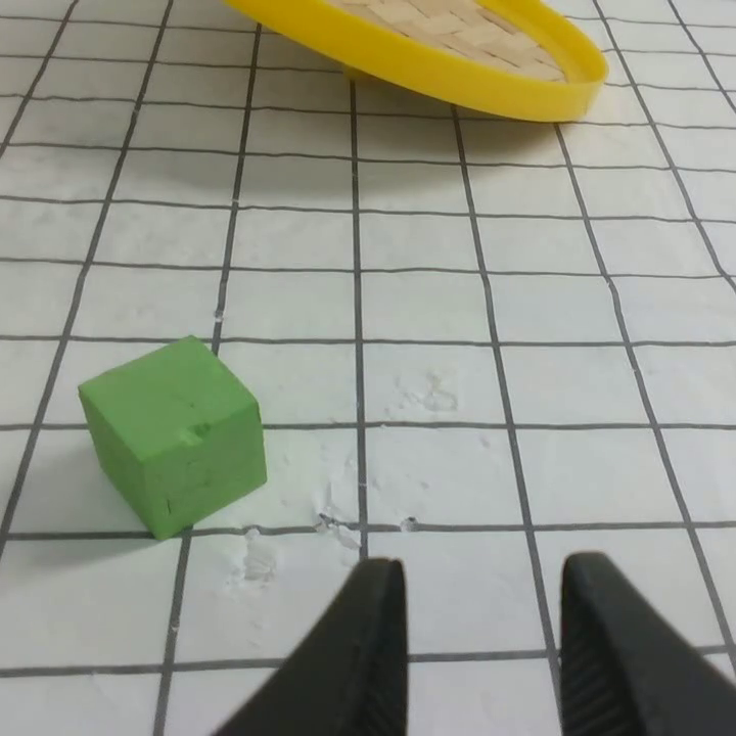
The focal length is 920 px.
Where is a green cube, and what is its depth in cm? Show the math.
Pixel: (173, 417)
Edge pixels: (141, 357), (216, 509)
Apparent size = √((216 − 141)² + (509 − 357)²) = 169 px
Physical size ≈ 4.6 cm
Distance from the camera = focal length × physical size / apparent size = 920 × 4.6 / 169 = 25.0 cm
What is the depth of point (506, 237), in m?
0.364
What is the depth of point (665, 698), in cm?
8.1
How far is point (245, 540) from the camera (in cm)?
25.3
